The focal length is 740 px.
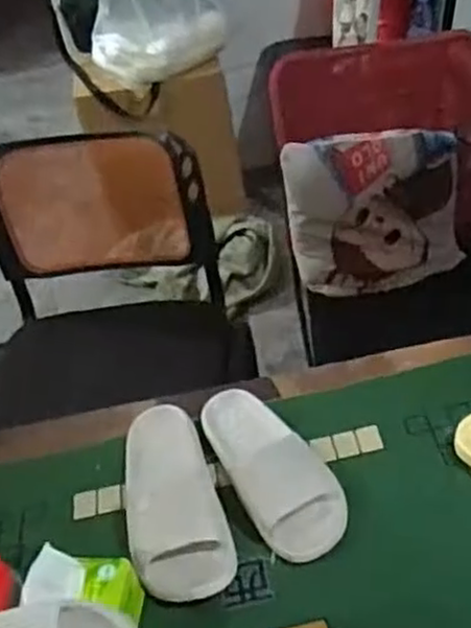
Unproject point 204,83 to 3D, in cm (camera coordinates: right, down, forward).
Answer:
(-7.8, -60.0, 199.2)

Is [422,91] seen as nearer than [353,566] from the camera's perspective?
No

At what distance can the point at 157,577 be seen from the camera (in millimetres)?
793

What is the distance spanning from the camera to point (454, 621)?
70.3 cm

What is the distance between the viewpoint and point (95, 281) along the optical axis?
87.65 inches

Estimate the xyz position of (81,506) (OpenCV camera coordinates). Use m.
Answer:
(-0.187, 0.235, 0.903)

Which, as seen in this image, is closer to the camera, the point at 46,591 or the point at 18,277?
the point at 46,591

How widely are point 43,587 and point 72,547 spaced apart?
0.14m

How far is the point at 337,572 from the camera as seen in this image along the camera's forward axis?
77.0 cm

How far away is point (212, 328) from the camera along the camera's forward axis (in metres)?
1.35

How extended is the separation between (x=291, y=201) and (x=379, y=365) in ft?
1.59

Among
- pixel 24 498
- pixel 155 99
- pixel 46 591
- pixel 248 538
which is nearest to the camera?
pixel 46 591

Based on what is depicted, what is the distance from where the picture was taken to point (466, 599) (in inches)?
28.23

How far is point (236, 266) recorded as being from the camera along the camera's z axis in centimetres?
202.5

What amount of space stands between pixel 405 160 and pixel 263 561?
0.85 metres

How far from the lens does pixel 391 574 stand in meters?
0.76

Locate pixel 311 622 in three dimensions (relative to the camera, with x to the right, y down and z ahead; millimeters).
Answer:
(78, 319, 737)

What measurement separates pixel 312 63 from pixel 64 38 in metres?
0.76

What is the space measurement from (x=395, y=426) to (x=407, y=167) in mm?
637

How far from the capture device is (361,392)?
3.094ft

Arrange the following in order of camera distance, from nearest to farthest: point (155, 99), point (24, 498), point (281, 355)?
point (24, 498) → point (281, 355) → point (155, 99)

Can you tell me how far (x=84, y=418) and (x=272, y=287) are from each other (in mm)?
1030
